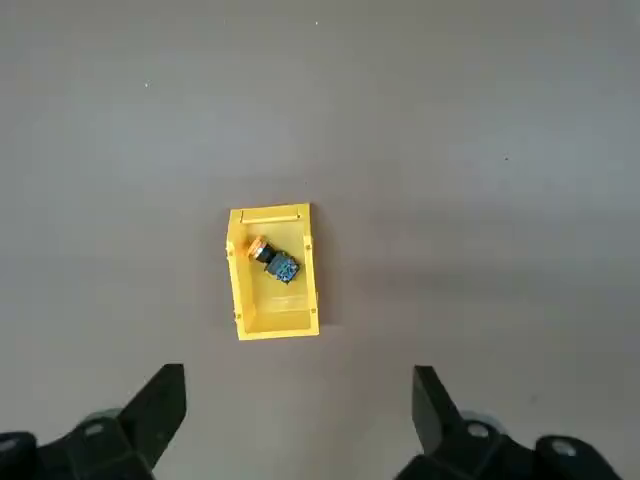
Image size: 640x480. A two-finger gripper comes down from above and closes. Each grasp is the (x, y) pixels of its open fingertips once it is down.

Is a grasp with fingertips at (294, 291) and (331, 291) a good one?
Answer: Yes

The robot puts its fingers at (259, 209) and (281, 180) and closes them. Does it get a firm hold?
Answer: No

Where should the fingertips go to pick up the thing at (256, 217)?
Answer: [[259, 265], [318, 261]]

